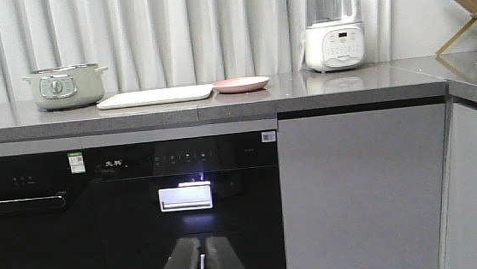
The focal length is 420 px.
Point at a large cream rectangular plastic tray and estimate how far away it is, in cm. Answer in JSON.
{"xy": [178, 94], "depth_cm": 149.2}
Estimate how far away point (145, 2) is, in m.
1.724
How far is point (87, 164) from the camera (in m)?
1.310
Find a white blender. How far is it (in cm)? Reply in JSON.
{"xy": [335, 44], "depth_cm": 154.9}
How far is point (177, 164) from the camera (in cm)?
129.5
